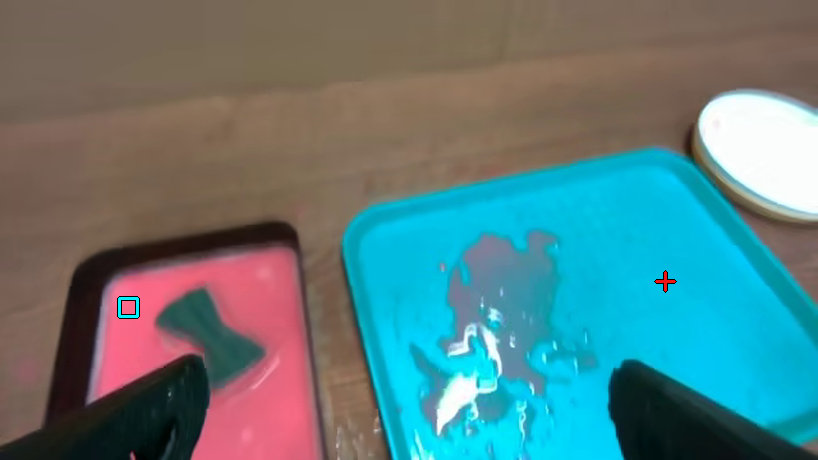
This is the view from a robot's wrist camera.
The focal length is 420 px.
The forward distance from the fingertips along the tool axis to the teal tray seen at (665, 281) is eleven inches.
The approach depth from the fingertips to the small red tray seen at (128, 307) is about nine inches.
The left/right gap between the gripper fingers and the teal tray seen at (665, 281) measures ten inches right.
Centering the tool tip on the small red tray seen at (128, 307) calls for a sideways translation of ten inches left.
